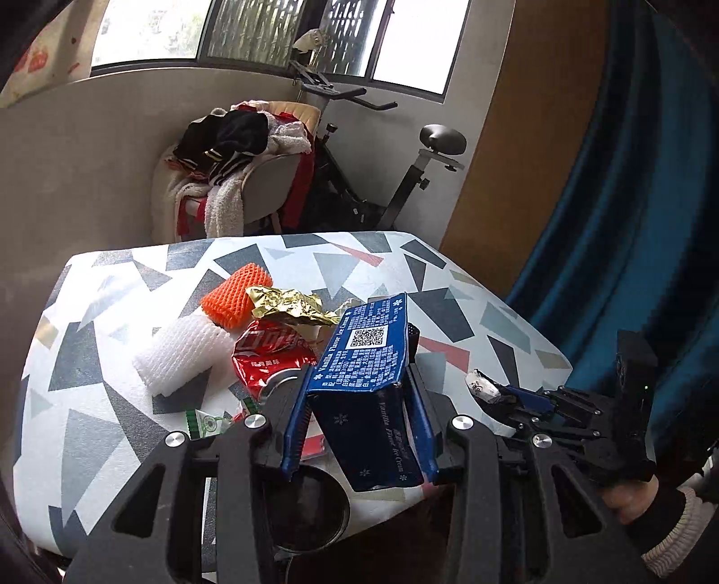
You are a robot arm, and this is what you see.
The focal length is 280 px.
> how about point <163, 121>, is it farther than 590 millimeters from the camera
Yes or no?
Yes.
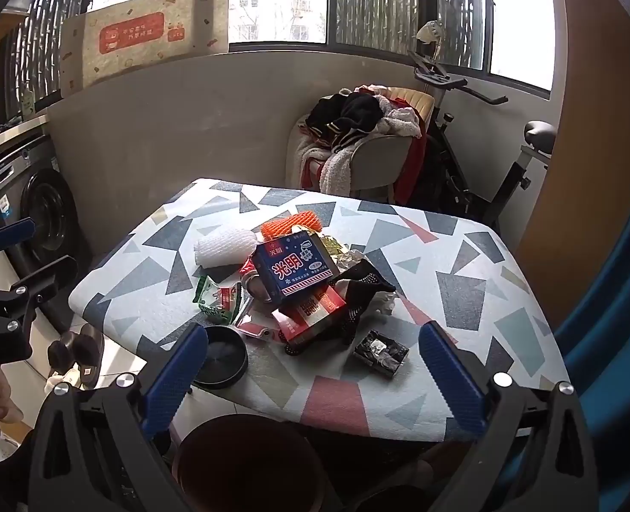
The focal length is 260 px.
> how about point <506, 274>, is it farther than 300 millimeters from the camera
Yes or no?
Yes.
